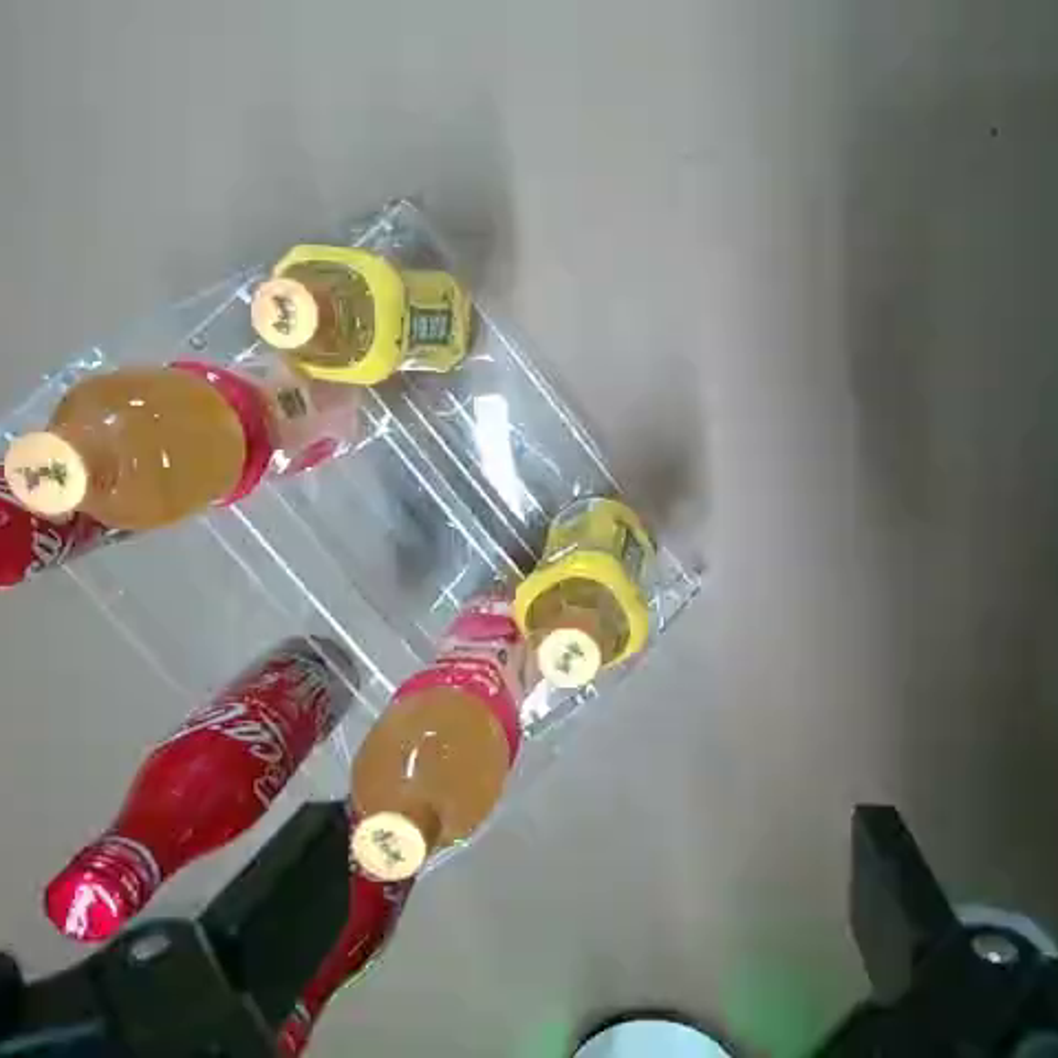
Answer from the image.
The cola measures 48 mm across.
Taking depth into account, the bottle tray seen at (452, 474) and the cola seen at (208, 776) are 287 mm apart.
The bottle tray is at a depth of 583 mm.
